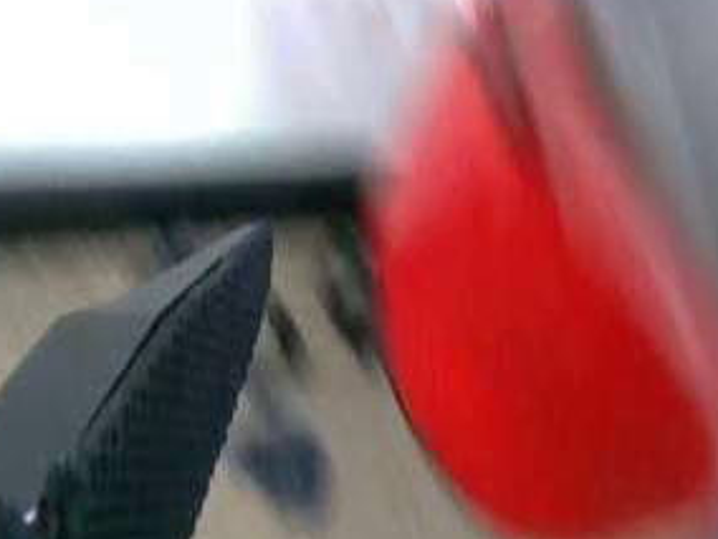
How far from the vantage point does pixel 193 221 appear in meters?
0.550

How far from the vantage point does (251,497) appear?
46.4 centimetres

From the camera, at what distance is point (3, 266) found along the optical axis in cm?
51.2

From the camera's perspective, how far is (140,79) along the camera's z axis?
1.598ft

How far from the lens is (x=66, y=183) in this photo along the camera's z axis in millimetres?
509

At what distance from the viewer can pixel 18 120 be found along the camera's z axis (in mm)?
481

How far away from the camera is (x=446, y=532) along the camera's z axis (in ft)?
1.549
